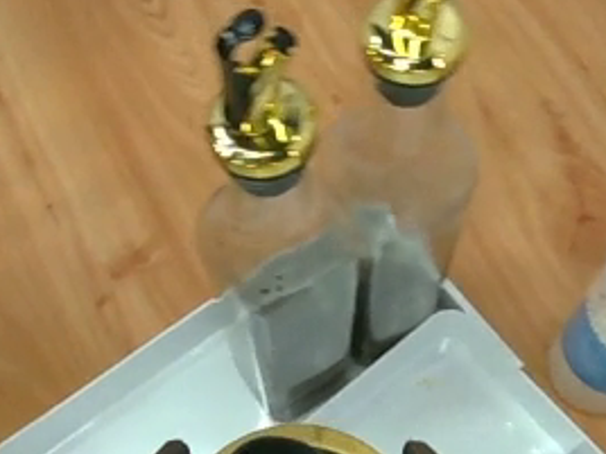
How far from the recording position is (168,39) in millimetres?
622

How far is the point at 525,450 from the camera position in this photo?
1.578 ft

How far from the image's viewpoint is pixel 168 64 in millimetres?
613

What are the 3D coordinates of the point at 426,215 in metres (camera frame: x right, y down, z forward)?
(0.050, -0.004, 0.360)

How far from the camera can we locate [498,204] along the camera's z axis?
558mm

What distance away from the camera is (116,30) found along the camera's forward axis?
627 millimetres

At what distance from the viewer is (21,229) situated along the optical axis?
55.9cm

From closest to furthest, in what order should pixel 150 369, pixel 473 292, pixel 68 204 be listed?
1. pixel 150 369
2. pixel 473 292
3. pixel 68 204

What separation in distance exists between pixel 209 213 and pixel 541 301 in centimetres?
26.5

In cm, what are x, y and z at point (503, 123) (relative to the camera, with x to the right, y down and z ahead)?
(13.1, -6.7, 58.5)

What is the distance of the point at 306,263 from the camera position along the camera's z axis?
0.326 meters

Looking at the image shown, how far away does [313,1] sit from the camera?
24.95 inches

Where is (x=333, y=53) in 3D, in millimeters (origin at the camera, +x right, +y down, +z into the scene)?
(21, -116, 613)

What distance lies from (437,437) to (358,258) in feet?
0.561

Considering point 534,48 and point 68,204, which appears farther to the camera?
point 534,48

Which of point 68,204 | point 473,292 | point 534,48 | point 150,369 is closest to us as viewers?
point 150,369

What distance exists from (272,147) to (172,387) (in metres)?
0.270

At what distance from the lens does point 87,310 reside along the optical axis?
0.533 meters

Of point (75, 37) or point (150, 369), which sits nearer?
point (150, 369)

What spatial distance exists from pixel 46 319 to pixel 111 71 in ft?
0.596

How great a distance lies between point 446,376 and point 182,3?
32.2 cm

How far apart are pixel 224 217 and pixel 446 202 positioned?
0.096 m
